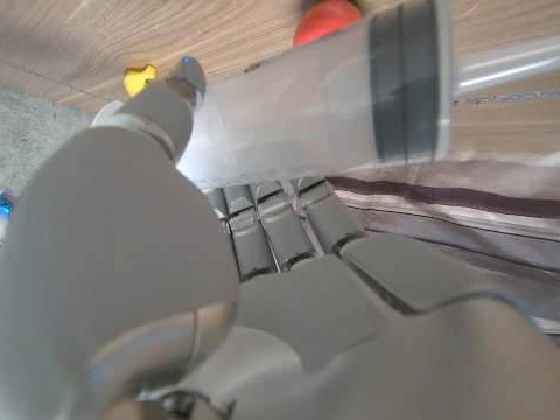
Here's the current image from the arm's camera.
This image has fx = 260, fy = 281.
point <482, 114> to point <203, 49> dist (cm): 39.5
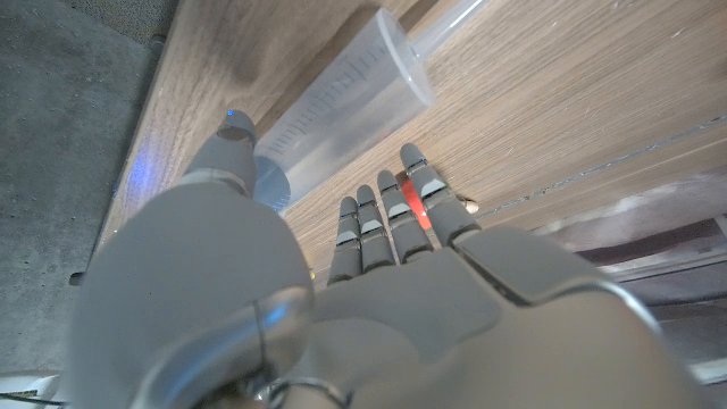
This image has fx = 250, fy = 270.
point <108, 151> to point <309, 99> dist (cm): 99.2
